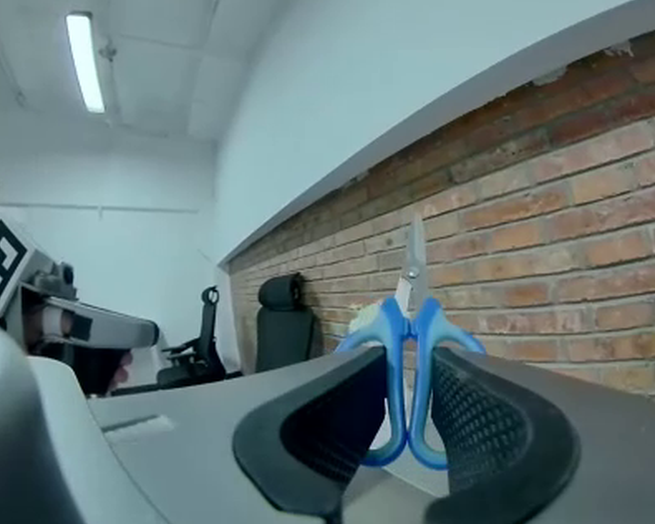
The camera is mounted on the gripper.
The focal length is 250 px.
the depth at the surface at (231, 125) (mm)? 2438 millimeters
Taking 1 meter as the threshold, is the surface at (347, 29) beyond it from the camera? no
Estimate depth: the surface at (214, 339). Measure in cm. 223.0 centimeters
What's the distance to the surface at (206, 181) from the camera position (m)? 3.421 meters
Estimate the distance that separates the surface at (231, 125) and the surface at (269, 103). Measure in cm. 142.6 centimeters
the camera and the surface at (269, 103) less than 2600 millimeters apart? yes
